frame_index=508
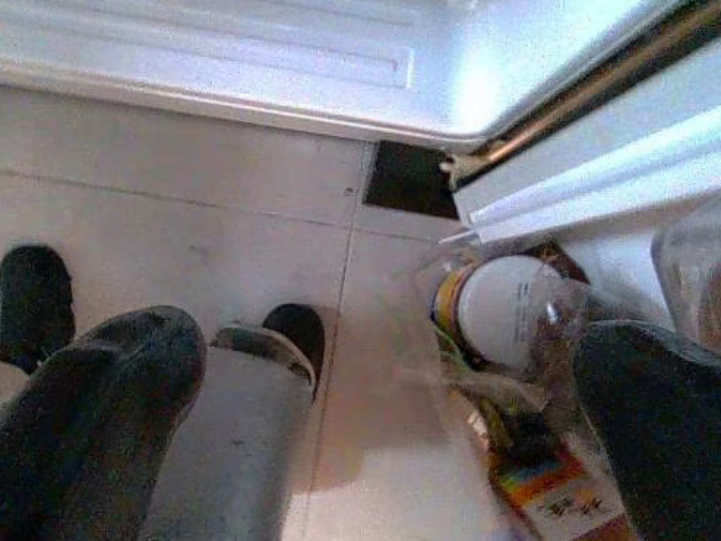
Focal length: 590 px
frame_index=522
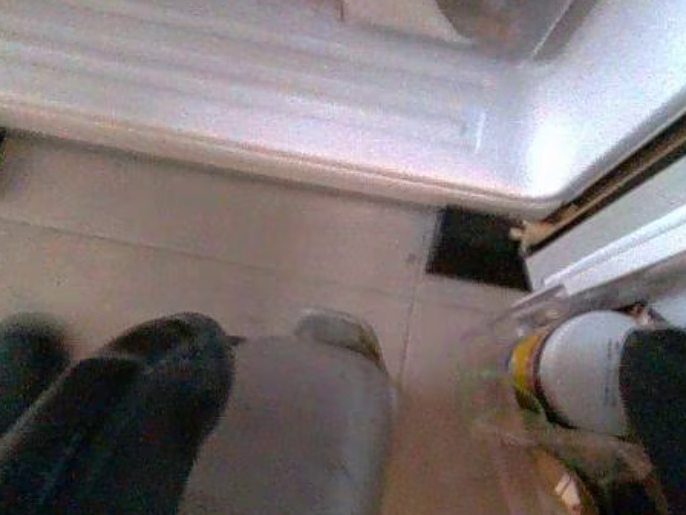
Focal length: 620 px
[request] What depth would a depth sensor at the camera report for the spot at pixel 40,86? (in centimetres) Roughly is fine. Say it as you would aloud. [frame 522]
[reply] Fifty-three centimetres
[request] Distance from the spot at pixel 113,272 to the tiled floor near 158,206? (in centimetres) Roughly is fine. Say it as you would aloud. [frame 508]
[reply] Eight centimetres
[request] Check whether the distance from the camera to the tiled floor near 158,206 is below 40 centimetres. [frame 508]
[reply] No
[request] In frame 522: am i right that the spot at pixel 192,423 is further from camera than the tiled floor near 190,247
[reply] No
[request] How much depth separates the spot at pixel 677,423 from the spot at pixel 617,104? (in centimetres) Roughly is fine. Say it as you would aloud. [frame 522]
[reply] Thirty centimetres
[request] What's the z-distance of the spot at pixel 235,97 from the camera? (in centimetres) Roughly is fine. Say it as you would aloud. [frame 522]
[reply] Fifty-three centimetres
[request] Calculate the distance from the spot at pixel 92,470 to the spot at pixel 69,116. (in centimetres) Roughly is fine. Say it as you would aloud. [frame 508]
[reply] Fifty-nine centimetres
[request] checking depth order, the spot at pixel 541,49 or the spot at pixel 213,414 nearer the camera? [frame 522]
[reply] The spot at pixel 213,414
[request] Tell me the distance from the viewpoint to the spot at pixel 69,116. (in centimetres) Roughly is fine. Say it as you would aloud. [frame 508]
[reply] Fifty-seven centimetres
